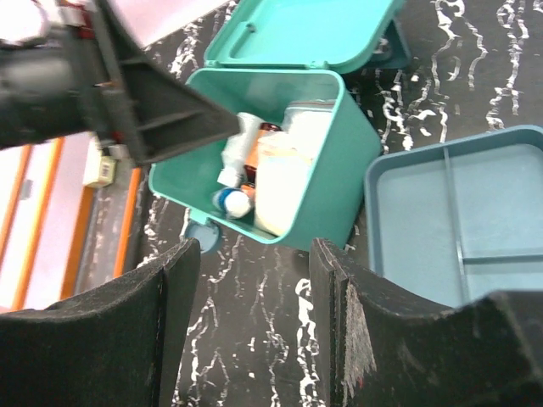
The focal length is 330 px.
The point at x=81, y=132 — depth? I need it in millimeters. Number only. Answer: 223
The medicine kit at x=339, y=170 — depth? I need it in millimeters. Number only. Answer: 301
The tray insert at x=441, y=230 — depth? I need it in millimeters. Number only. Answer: 314
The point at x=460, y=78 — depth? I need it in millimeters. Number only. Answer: 340
